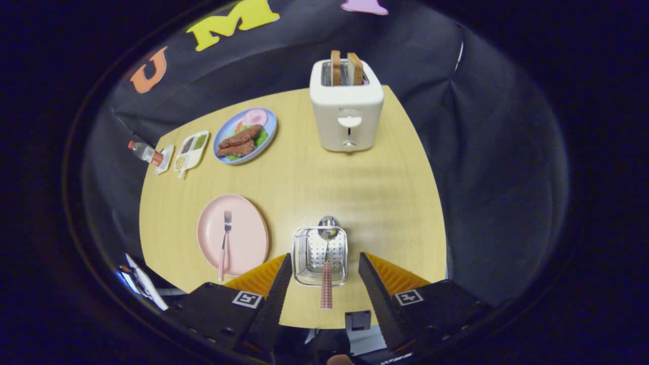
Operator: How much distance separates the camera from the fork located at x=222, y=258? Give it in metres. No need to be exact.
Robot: 0.26 meters
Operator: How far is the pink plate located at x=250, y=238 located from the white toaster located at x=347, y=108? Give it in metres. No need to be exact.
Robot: 0.33 meters
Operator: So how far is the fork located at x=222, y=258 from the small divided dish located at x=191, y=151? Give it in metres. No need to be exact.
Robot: 0.41 meters
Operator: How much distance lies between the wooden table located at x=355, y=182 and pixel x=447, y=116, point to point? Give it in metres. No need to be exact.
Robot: 0.68 meters
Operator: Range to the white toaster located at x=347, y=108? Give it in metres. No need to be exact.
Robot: 0.22 meters
